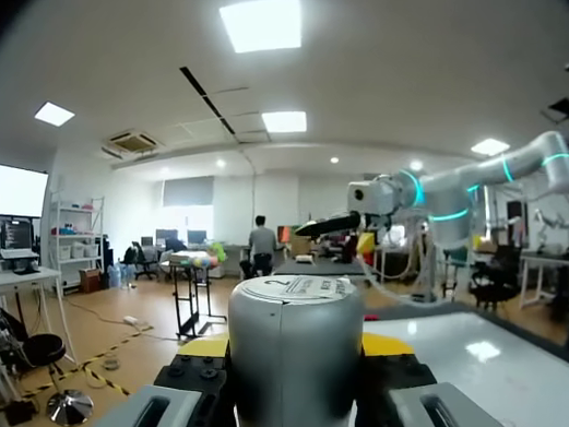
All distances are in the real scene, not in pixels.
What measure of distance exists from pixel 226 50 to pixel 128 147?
292.5 cm

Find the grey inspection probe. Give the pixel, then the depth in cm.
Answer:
(296, 347), 6.2 cm

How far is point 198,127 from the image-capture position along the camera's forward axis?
3.230m

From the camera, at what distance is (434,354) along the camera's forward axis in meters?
0.314

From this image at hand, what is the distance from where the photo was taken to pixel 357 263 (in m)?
1.893

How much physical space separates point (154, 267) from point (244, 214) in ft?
8.021

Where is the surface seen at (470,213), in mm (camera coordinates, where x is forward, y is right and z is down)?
(405, 422, -11)

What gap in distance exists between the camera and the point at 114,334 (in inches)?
64.01

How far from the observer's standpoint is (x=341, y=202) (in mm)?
4774

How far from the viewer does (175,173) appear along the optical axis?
485.6cm

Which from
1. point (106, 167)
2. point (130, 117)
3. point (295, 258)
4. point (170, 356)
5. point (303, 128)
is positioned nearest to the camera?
point (170, 356)

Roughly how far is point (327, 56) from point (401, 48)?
707mm

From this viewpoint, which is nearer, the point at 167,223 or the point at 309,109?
the point at 309,109

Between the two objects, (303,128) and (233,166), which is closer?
(303,128)

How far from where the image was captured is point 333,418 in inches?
2.42

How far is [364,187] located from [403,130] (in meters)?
3.445

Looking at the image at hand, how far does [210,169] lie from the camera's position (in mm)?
4838

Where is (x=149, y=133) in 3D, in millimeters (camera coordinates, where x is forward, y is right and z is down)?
(3138, -2200, -1336)
